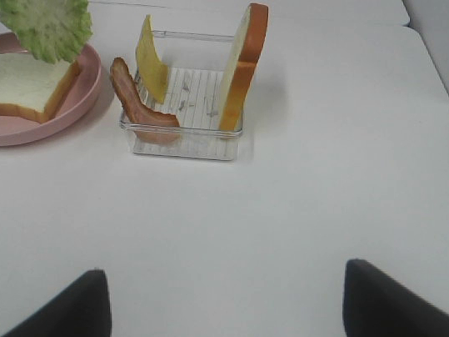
L/R of the bacon strip w.r.t. gripper: Left
the bacon strip forward distance from tips along the approach axis: 35.9 cm
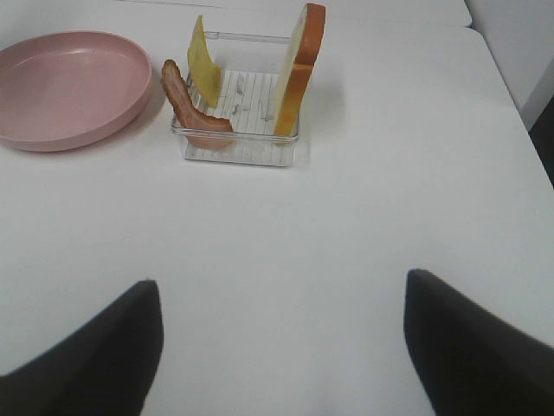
L/R of the bacon strip w.r.t. gripper: Left
the bacon strip forward distance from tips along the approach axis: 35.9 cm
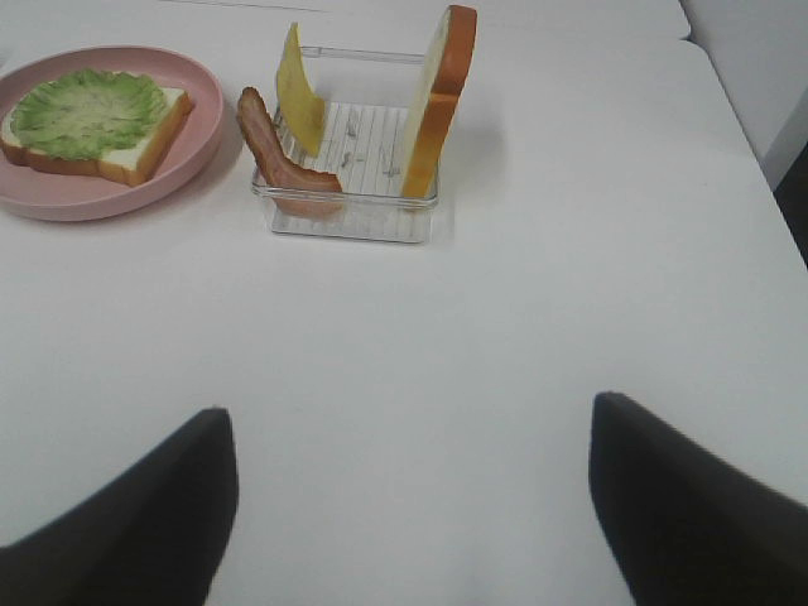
L/R of the bacon strip w.r.t. gripper: Left
the bacon strip forward distance from tips along the approach axis: 35.9 cm
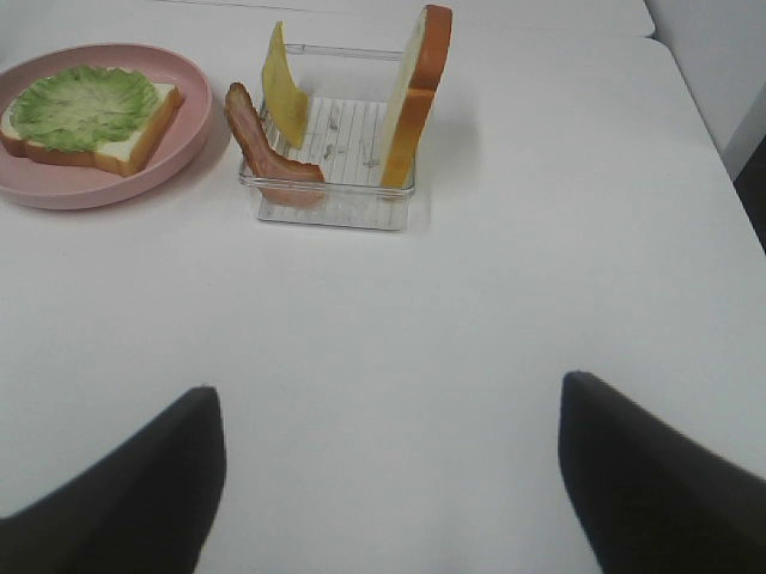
L/R of the bacon strip w.r.t. gripper: Left
the bacon strip forward distance from tips along the approach axis: 35.9 cm
